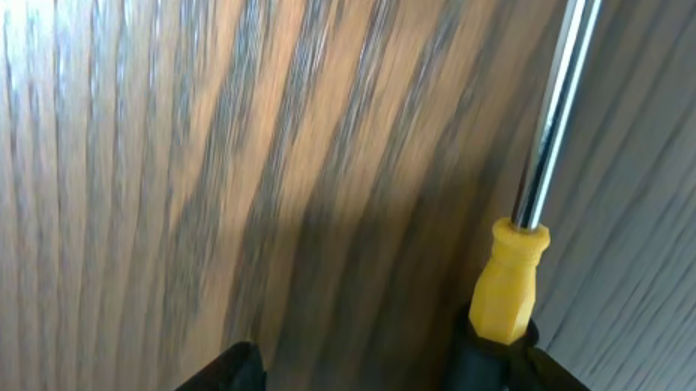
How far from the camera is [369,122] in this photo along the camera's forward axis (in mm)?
84

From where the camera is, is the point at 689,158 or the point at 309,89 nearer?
the point at 309,89

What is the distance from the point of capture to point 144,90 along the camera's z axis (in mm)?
75

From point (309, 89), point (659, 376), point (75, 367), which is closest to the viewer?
point (309, 89)

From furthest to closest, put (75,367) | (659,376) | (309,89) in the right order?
(659,376) → (75,367) → (309,89)

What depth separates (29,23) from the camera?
69 millimetres

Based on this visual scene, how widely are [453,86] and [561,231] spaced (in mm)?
45

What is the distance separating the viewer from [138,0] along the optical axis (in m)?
0.07

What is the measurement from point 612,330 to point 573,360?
13 mm

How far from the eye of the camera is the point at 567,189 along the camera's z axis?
99 millimetres

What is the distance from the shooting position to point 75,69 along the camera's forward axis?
0.07 metres

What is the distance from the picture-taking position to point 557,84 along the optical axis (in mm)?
84

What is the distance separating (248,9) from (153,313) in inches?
2.37

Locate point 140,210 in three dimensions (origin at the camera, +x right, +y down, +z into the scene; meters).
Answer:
(-0.035, 0.003, 0.086)

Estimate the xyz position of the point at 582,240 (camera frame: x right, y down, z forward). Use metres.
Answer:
(0.054, 0.010, 0.107)

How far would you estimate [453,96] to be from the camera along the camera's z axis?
0.08 meters

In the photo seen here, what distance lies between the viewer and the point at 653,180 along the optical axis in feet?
0.33

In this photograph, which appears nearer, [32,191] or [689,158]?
[32,191]

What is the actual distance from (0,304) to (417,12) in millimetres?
87

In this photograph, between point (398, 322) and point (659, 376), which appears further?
point (659, 376)

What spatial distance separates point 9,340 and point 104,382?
0.063 feet

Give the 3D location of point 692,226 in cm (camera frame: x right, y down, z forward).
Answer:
(8.4, 0.8, 11.1)

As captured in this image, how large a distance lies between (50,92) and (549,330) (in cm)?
11.7
